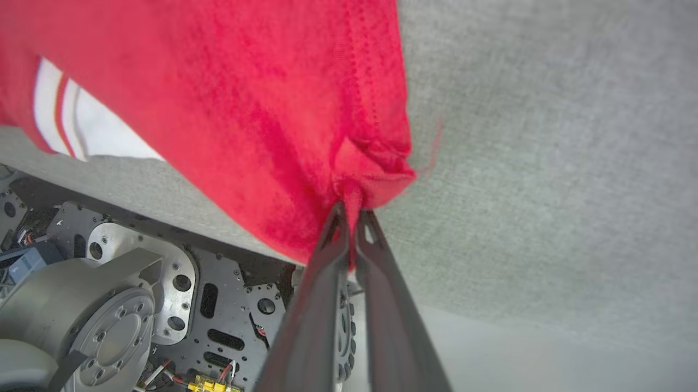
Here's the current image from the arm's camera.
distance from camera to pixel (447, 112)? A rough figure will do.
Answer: approx. 10 centimetres
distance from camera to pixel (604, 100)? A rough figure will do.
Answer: approx. 9 centimetres
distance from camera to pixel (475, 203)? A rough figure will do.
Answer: approx. 11 centimetres
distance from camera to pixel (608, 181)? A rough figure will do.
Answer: approx. 10 centimetres
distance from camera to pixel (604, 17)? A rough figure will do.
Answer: approx. 9 centimetres
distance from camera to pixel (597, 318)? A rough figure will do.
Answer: approx. 12 centimetres
